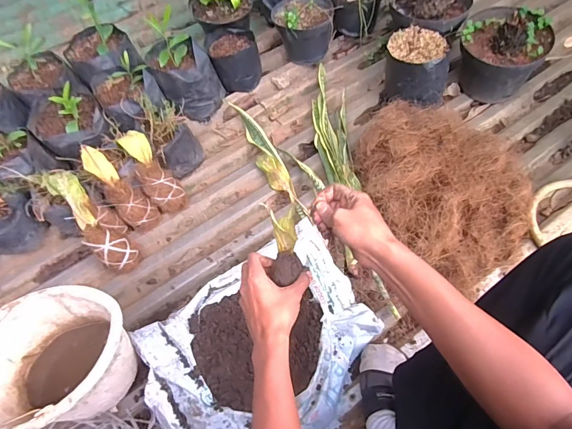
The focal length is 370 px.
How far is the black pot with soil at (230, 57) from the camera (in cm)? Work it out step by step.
Edges: (230, 28), (230, 93)
True span ≈ 18.0 cm
Apparent span = 93 - 28 = 65 px
Distance = focal length * true span / apparent span = 370 * 18.0 / 65 = 102.5 cm
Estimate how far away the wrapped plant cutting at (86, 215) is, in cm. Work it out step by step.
Edges: (49, 173), (132, 268)
True span ≈ 26.9 cm
Apparent span = sqrt((132 - 49)^2 + (268 - 173)^2) = 126 px
Distance = focal length * true span / apparent span = 370 * 26.9 / 126 = 79.0 cm
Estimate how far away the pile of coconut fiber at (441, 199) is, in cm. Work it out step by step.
Edges: (365, 125), (519, 253)
True span ≈ 44.1 cm
Apparent span = sqrt((519 - 365)^2 + (253 - 125)^2) = 200 px
Distance = focal length * true span / apparent span = 370 * 44.1 / 200 = 81.6 cm
